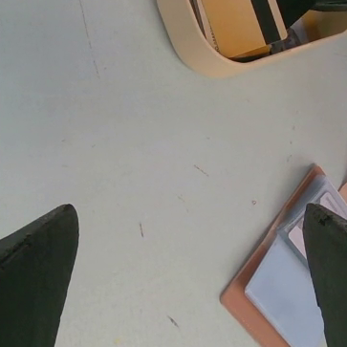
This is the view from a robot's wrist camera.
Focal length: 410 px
Operator: What's the as-the-crow-flies distance from the card holder @ (265, 312) to the blue-grey card @ (281, 289), in centimetres?
Robot: 2.3cm.
Operator: From where this photo was taken, how far away is the spot at pixel (205, 57), in centimetres?
Robot: 29.9cm.
Operator: What's the distance between the spot at pixel (69, 12) and the spot at pixel (344, 100), in centimetres?
Robot: 28.5cm.
Operator: Find the depth of the blue-grey card @ (281, 289). (in centimetres)
Robot: 33.0cm.
